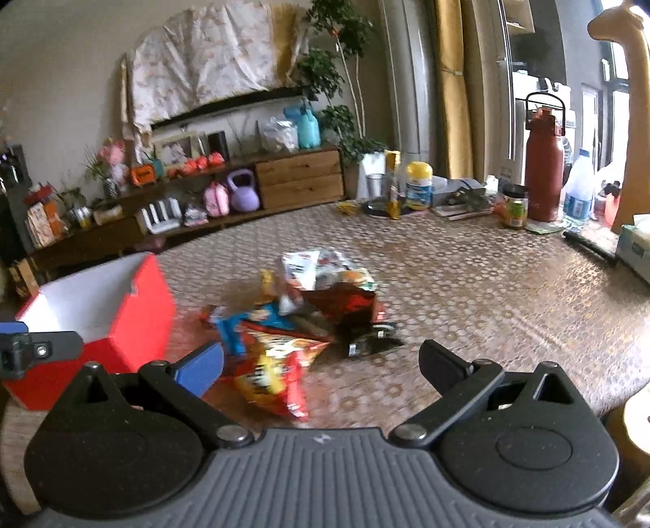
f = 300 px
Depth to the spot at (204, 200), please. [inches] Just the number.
68.5

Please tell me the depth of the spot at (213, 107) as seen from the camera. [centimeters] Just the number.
167.1

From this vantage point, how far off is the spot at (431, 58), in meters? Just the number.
1.379

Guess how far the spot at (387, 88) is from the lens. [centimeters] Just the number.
168.0

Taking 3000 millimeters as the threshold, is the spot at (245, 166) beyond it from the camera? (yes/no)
No

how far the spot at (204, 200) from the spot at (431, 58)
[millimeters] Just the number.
1631

